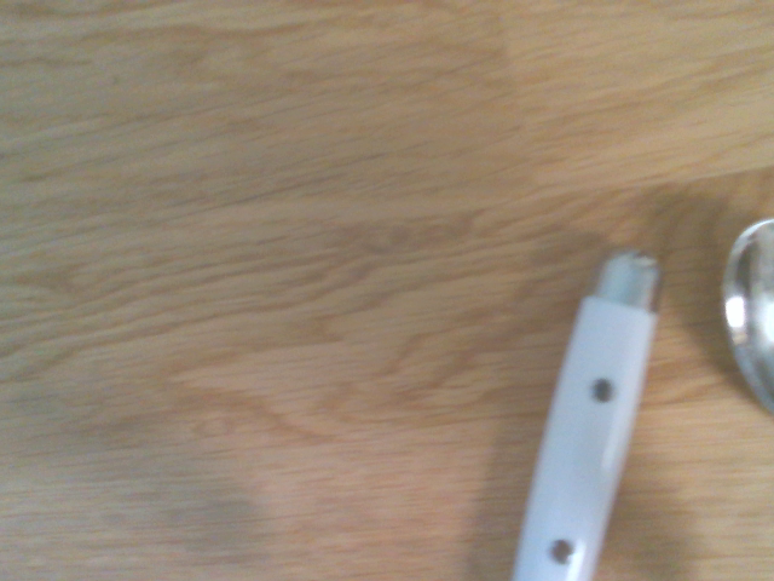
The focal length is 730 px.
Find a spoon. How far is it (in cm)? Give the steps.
Position in the image: (747, 281)
Opposite edges: (747, 228), (747, 383)
Apparent size = 383 - 228 = 155 px
True size ~ 3.3 cm
Distance from the camera = focal length * true size / apparent size = 730 * 3.3 / 155 = 15.5 cm
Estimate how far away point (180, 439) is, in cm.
17.9
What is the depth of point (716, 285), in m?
0.170
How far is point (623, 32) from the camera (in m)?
0.177
